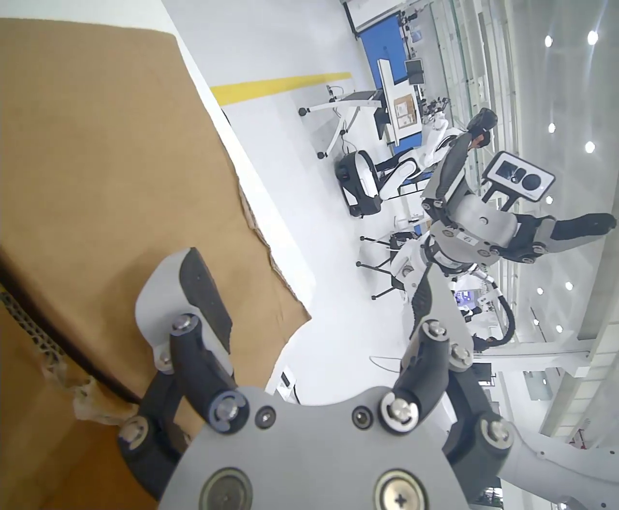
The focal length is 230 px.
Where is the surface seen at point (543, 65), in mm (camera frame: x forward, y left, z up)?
(4796, -5500, 4583)

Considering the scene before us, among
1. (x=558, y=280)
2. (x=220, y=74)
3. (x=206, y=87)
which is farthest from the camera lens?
(x=558, y=280)

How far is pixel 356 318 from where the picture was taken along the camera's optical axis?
2.37 meters

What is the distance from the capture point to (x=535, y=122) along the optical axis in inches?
216.65

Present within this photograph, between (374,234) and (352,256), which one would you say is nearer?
(352,256)

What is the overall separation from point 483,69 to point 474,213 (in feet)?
28.83

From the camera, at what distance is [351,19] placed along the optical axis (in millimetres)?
4605

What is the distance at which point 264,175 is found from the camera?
1.51 meters

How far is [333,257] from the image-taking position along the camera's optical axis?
2.18m

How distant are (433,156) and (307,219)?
1.30 m

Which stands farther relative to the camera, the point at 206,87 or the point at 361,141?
the point at 361,141

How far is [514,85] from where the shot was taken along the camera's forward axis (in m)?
5.61

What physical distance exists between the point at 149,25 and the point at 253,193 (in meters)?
0.26

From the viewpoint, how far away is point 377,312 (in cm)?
285.9

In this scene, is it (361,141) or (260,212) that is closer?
(260,212)

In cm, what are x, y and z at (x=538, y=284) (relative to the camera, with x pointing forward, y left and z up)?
(578.7, -592.0, -79.6)

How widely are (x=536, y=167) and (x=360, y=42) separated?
679.1cm

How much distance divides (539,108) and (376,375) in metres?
7.67

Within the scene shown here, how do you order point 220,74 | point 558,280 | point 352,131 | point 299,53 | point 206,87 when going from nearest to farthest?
point 206,87, point 220,74, point 299,53, point 352,131, point 558,280

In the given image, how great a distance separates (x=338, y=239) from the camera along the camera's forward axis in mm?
2306

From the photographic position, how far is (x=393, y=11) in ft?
14.49

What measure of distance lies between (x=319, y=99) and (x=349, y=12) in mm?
4026

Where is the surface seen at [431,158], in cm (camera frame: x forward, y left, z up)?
(208.4, -105.6, 88.3)
